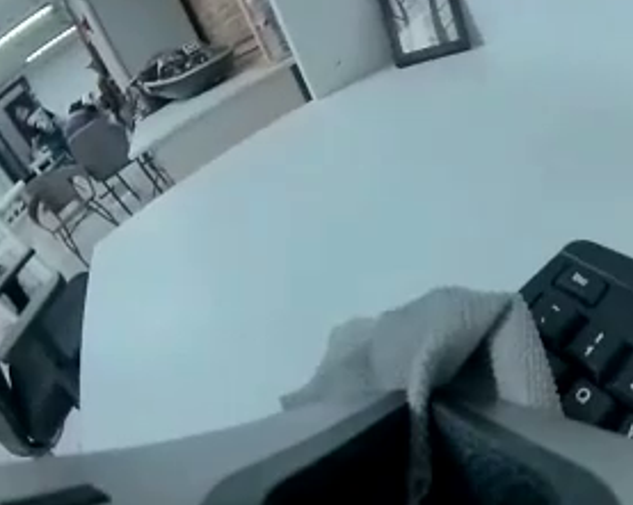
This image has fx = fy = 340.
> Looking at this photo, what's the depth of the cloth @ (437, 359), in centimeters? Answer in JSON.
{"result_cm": 9.8}
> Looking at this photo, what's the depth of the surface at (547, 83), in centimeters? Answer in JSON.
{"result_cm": 26.3}
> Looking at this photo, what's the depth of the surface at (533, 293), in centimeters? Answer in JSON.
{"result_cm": 11.9}
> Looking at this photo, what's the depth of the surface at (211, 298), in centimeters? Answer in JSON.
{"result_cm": 25.9}
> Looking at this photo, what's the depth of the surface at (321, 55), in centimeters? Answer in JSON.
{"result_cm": 46.0}
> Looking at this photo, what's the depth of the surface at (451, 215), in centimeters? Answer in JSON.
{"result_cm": 19.8}
